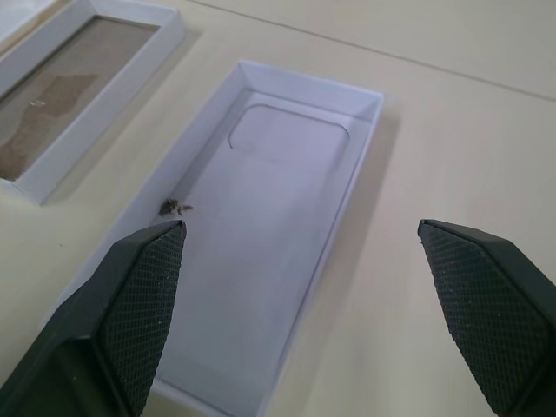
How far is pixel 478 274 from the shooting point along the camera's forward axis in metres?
0.074

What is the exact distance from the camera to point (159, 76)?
28.9cm

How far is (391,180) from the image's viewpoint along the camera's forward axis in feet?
0.716

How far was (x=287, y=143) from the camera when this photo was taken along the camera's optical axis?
24.1cm

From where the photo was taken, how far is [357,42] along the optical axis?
300 mm

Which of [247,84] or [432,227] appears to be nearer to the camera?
[432,227]

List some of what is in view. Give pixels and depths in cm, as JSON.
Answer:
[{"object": "shallow plain white rectangular tray", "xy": [260, 234], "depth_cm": 20.0}]

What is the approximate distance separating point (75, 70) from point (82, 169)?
12.0 cm

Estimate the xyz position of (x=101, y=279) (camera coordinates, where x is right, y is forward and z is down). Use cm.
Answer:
(-3.3, 6.5, 1.4)

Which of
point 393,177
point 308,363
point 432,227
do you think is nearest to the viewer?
point 432,227

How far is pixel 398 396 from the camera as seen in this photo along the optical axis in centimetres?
15.1

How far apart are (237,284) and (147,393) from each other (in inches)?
4.41

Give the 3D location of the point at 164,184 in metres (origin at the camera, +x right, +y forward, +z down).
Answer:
(-0.069, 0.216, -0.015)

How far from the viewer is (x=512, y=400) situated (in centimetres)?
6.4

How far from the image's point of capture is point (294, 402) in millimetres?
152

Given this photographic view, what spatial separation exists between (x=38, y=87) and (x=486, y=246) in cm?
34.5

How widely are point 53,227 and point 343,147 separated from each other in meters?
0.196
